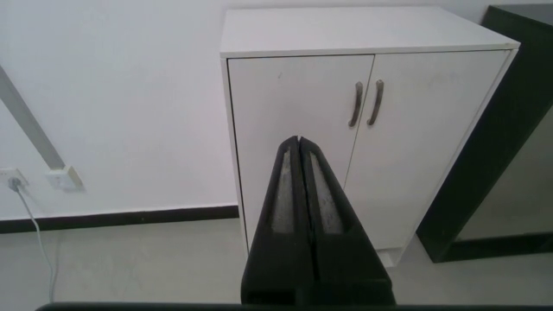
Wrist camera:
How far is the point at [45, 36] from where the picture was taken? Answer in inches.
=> About 24.9 in.
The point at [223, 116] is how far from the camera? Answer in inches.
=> About 31.5 in.
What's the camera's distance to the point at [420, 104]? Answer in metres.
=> About 0.527 m.
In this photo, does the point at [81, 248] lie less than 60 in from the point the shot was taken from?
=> Yep.
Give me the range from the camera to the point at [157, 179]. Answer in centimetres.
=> About 94.1 cm.
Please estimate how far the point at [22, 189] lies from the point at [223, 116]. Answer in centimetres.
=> About 72.6 cm.
